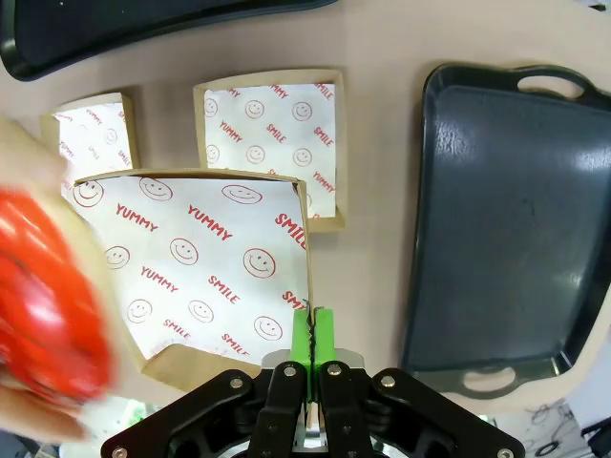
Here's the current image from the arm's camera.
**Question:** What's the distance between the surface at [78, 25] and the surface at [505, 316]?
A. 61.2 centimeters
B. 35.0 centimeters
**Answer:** A

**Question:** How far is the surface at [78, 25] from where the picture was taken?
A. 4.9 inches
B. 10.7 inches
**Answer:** B

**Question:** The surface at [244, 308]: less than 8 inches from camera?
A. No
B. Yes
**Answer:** B

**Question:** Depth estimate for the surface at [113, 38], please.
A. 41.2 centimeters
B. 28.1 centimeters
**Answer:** B

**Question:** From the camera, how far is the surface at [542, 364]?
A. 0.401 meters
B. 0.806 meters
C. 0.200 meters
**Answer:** A

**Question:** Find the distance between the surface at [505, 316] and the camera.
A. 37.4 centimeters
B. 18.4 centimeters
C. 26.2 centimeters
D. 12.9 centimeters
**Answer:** A

